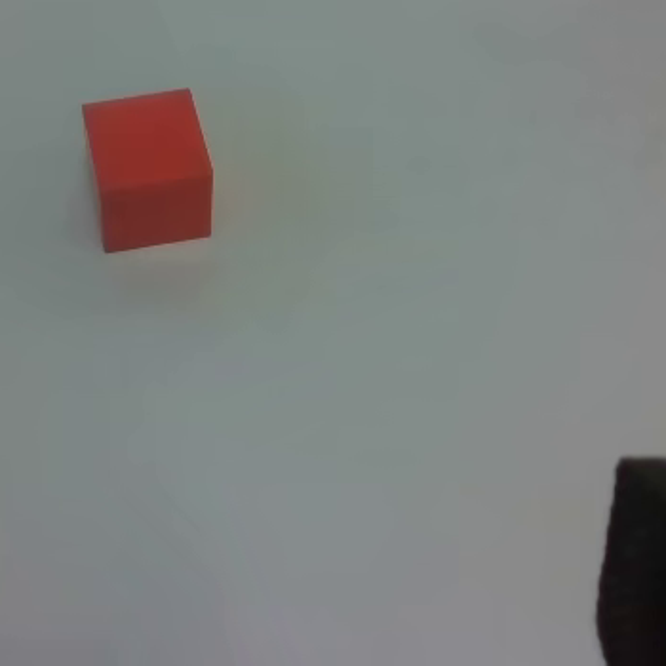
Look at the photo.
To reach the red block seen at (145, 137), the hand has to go left.
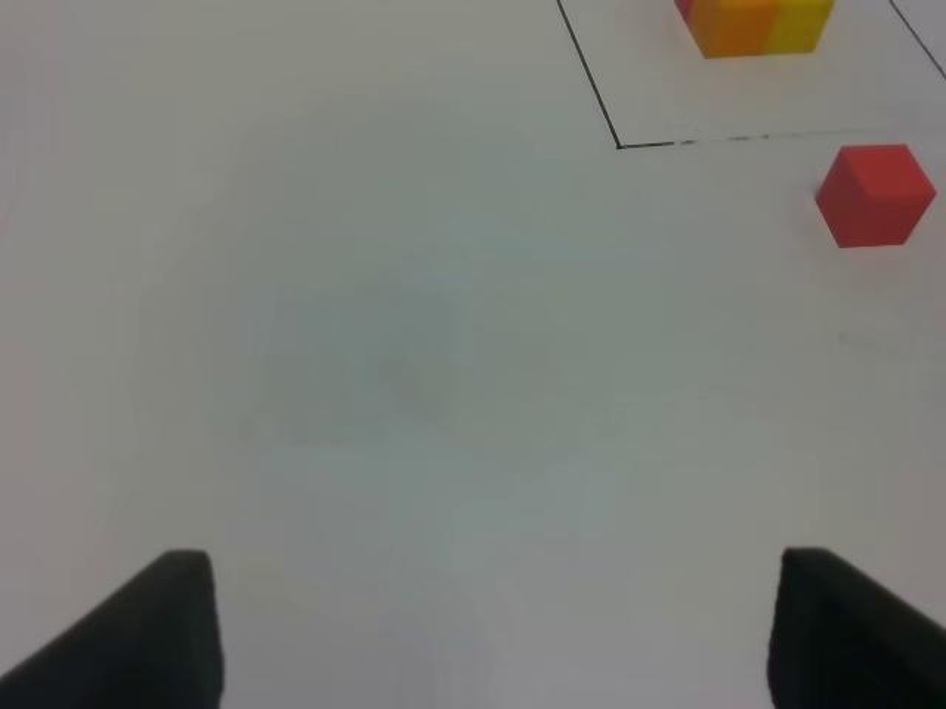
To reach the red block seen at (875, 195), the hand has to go right.
